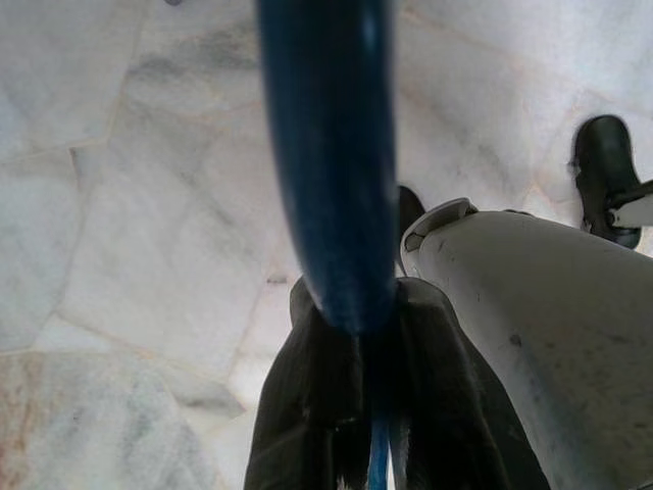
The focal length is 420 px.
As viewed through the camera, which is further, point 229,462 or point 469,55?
point 229,462

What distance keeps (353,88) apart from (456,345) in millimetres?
46

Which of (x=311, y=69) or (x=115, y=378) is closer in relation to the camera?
(x=311, y=69)

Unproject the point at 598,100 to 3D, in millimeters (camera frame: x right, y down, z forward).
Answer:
(377, -204, 571)

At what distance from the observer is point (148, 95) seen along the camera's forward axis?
2.107ft

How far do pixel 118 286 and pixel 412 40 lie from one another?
60.8cm

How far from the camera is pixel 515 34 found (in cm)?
57.1

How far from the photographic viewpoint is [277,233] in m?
0.65

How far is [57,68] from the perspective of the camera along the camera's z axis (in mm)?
654

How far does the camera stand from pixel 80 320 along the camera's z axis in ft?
2.36

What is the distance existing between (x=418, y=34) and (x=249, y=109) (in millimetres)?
269

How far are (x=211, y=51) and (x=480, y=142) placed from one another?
1.380ft

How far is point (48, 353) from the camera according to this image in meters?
0.74

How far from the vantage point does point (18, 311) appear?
2.400ft

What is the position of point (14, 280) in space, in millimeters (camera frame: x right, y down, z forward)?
(-551, 59, 724)

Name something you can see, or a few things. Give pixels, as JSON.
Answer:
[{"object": "blue hanger", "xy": [327, 152]}]

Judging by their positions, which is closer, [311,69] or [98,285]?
[311,69]

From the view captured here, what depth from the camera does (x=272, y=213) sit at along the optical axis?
0.65 meters
